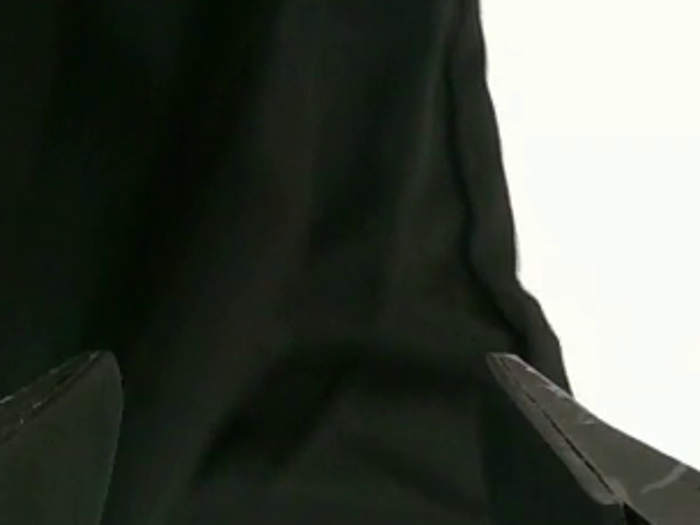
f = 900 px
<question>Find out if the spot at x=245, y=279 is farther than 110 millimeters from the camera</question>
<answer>Yes</answer>
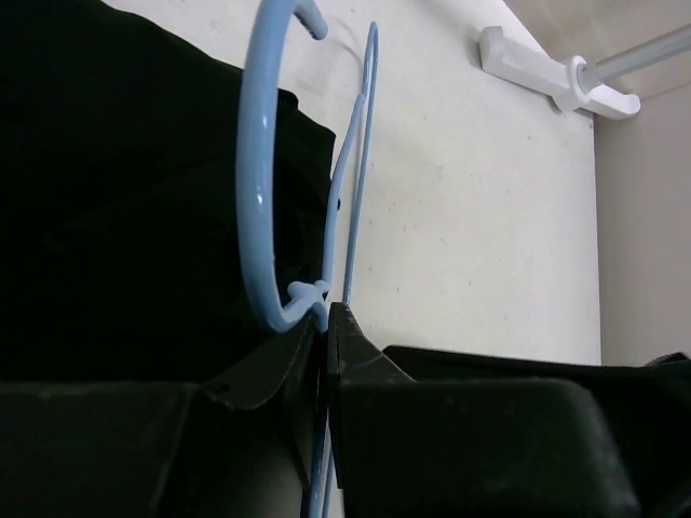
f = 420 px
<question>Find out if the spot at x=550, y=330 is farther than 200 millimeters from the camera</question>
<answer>Yes</answer>
